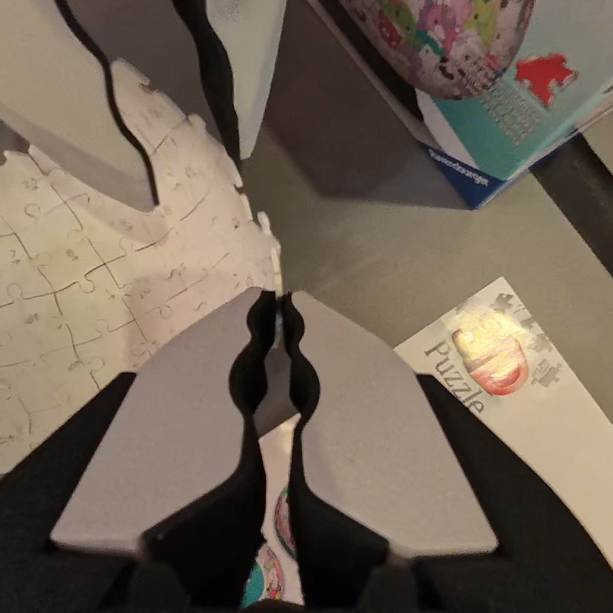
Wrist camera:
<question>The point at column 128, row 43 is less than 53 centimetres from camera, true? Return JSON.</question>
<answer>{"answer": true}</answer>
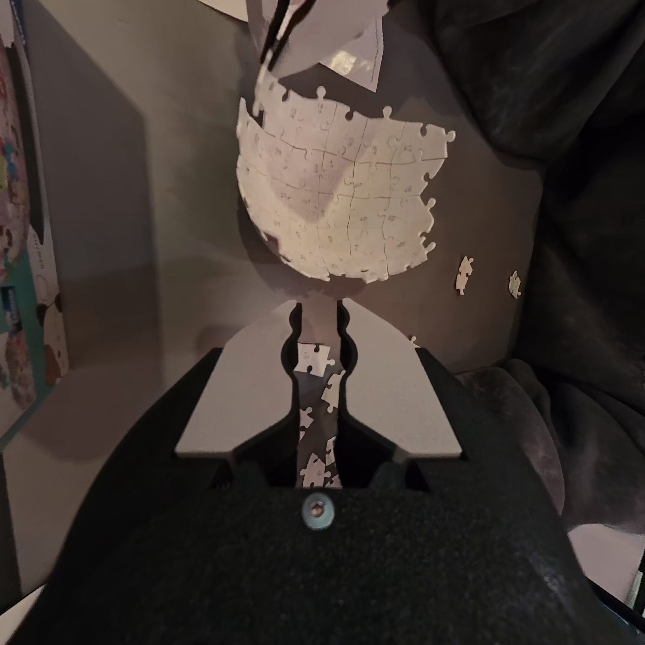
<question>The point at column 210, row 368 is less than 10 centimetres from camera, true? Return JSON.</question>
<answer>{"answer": true}</answer>
